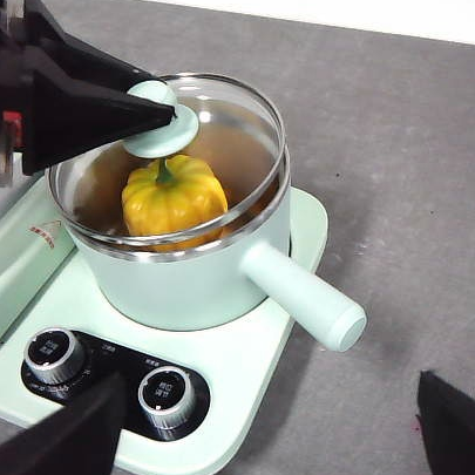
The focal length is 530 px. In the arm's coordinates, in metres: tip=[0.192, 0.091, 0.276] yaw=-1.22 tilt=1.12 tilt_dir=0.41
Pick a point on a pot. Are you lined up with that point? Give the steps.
Pot: at (191, 289)
Spot straight below the gripper: below the image
Error right in the image: about -0.066 m
Error up in the image: about 0.153 m
Image right, in the arm's axes = (cos(yaw), sin(yaw)) = (cos(-1.22), sin(-1.22)) = (0.344, -0.939)
Image up, in the arm's axes = (-sin(yaw), cos(yaw)) = (0.939, 0.344)
Move = error right * image right + error up * image up = -0.066 * (0.344, -0.939) + 0.153 * (0.939, 0.344) = (0.121, 0.115) m
Target = tip + move = (0.192, 0.091) + (0.121, 0.115) = (0.313, 0.206) m
Length of the move = sqrt(0.121^2 + 0.115^2) = 0.167 m
Lined up (within 0.02 m)? 0.167 >= 0.02, so no
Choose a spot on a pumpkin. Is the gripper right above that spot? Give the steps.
Pumpkin: at (172, 196)
Spot straight below the gripper: below the image
Error right in the image: about -0.086 m
Error up in the image: about 0.235 m
Image right, in the arm's axes = (cos(yaw), sin(yaw)) = (cos(-1.22), sin(-1.22)) = (0.344, -0.939)
Image up, in the arm's axes = (-sin(yaw), cos(yaw)) = (0.939, 0.344)
Move = error right * image right + error up * image up = -0.086 * (0.344, -0.939) + 0.235 * (0.939, 0.344) = (0.191, 0.162) m
Target = tip + move = (0.192, 0.091) + (0.191, 0.162) = (0.383, 0.253) m
Length of the move = sqrt(0.191^2 + 0.162^2) = 0.250 m
Lined up (within 0.02 m)? 0.250 >= 0.02, so no
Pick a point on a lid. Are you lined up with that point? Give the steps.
Lid: at (244, 117)
Spot straight below the gripper: below the image
Error right in the image: about -0.031 m
Error up in the image: about 0.273 m
Image right, in the arm's axes = (cos(yaw), sin(yaw)) = (cos(-1.22), sin(-1.22)) = (0.344, -0.939)
Image up, in the arm's axes = (-sin(yaw), cos(yaw)) = (0.939, 0.344)
Move = error right * image right + error up * image up = -0.031 * (0.344, -0.939) + 0.273 * (0.939, 0.344) = (0.246, 0.123) m
Target = tip + move = (0.192, 0.091) + (0.246, 0.123) = (0.438, 0.214) m
Length of the move = sqrt(0.246^2 + 0.123^2) = 0.275 m
Lined up (within 0.02 m)? 0.275 >= 0.02, so no
